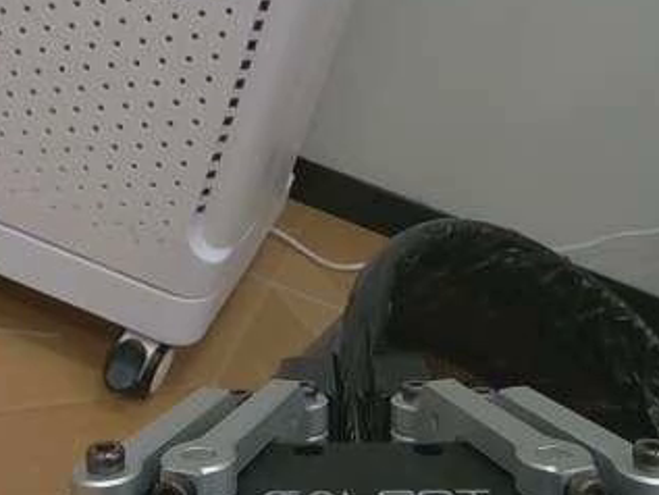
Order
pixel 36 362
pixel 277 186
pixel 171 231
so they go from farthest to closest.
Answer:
pixel 277 186, pixel 36 362, pixel 171 231

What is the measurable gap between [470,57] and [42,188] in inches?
22.47

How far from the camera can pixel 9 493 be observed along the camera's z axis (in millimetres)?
520

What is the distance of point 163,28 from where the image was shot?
20.48 inches

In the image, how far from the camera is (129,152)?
55.8 cm

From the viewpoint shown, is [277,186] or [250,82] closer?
[250,82]

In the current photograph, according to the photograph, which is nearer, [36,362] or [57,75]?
[57,75]

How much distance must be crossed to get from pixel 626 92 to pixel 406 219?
0.30 m

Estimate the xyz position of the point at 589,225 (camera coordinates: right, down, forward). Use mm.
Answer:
(323, -28, 1025)

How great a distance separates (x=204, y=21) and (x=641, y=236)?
697 millimetres

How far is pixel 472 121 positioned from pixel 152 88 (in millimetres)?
549

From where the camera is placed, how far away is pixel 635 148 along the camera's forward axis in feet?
3.21

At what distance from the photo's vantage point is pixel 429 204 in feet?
3.45

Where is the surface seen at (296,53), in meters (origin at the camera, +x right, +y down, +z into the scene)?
(-0.022, -0.131, 0.543)

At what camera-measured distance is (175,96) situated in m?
0.54

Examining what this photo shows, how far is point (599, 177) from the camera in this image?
998mm

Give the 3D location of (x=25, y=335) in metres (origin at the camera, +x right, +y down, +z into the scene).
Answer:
(-0.242, 0.070, 0.652)

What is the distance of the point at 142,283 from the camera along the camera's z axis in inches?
23.50

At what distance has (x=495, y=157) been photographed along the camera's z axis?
3.318ft

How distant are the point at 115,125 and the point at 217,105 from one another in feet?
0.24

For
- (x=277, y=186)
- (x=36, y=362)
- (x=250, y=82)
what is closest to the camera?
(x=250, y=82)

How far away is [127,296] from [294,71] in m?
0.20

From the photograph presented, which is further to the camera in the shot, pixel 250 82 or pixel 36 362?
pixel 36 362
